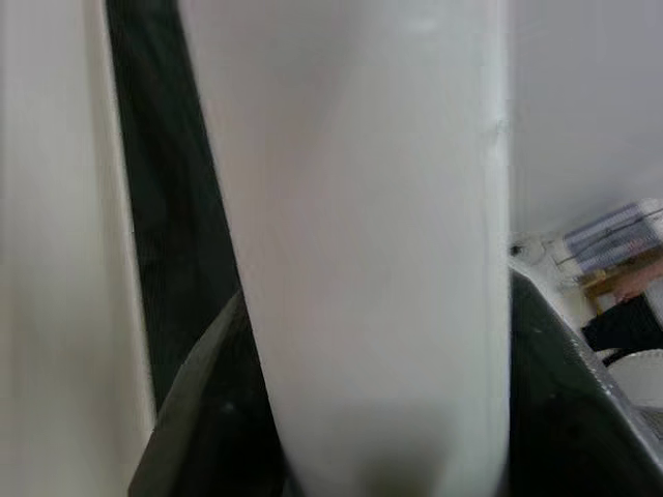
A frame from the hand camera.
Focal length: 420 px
The depth at the spot at (383, 416) is 55 mm.
The distance separating the spot at (117, 287) and the spot at (90, 167) is roughly 79 mm.
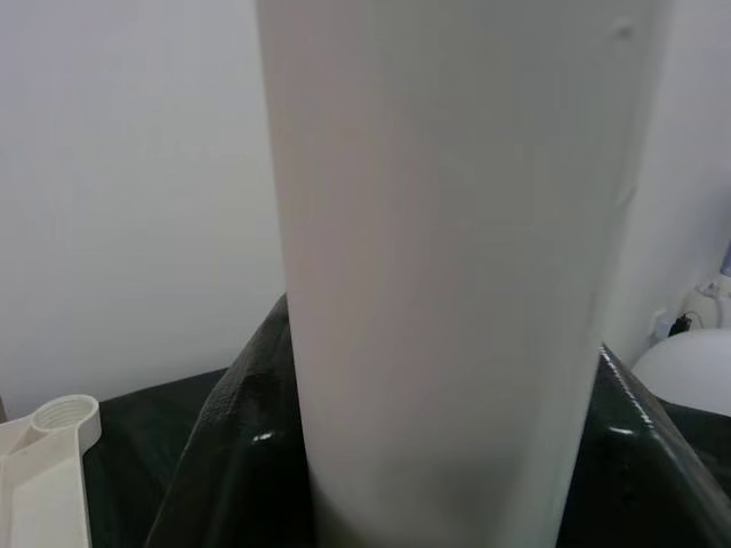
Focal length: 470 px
The depth at the spot at (262, 401) is 60 mm.
The distance separating the spot at (564, 193) and the spot at (262, 401) is roughly 45 mm.
